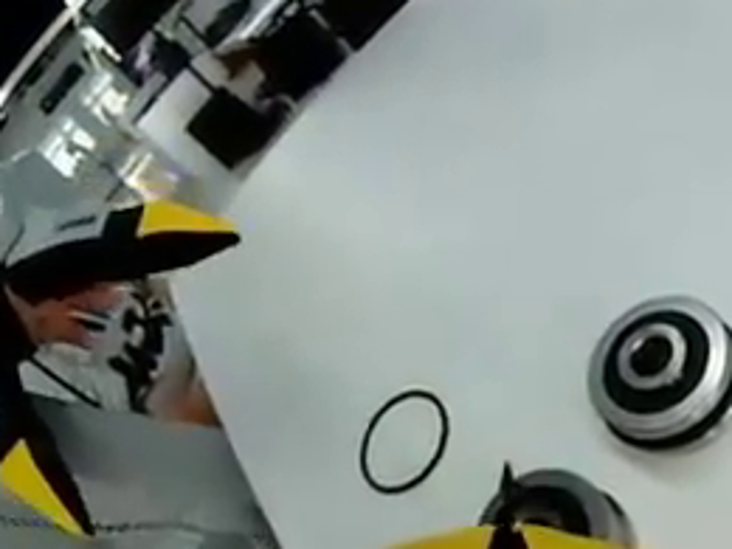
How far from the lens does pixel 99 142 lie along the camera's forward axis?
15.436 ft

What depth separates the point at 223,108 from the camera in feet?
11.762

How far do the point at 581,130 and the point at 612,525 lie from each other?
18.5 cm

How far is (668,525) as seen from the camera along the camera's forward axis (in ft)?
0.428

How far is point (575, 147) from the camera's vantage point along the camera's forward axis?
0.828 ft

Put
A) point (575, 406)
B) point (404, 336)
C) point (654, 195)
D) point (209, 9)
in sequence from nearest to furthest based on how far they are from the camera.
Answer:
1. point (575, 406)
2. point (654, 195)
3. point (404, 336)
4. point (209, 9)

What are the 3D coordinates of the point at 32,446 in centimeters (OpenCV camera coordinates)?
(-13.4, 6.7, 20.1)

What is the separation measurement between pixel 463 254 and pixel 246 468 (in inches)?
6.05

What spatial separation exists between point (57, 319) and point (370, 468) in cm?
20.2

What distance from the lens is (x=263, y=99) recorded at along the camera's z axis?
3682 mm

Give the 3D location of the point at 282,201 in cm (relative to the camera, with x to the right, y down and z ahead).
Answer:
(-6.8, -5.8, 47.9)

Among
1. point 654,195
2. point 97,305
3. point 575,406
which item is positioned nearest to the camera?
point 575,406

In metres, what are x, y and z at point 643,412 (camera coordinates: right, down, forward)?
(0.069, 0.037, 0.137)

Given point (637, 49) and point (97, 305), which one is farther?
point (97, 305)

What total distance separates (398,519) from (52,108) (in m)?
5.409

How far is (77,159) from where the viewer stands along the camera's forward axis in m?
4.717

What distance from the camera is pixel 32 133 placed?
4.591 m

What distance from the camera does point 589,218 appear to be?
0.218m

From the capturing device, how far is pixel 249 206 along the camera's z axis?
0.538 m

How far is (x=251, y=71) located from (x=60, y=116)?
2.146 meters

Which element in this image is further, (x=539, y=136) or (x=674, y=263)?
(x=539, y=136)

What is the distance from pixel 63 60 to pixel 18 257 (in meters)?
5.264

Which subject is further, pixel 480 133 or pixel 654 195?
pixel 480 133
